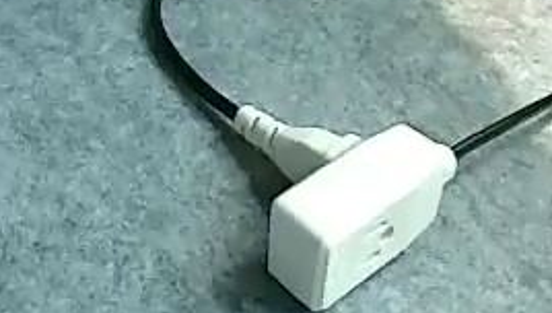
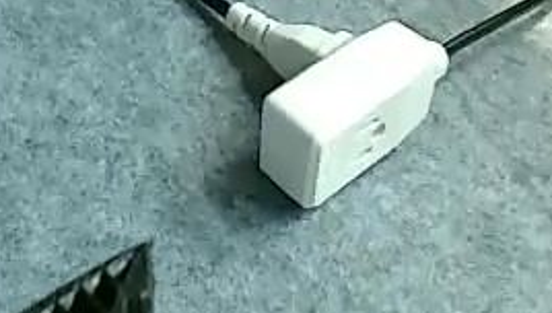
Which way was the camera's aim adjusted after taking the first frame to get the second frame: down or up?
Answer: down
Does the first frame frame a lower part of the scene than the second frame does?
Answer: no
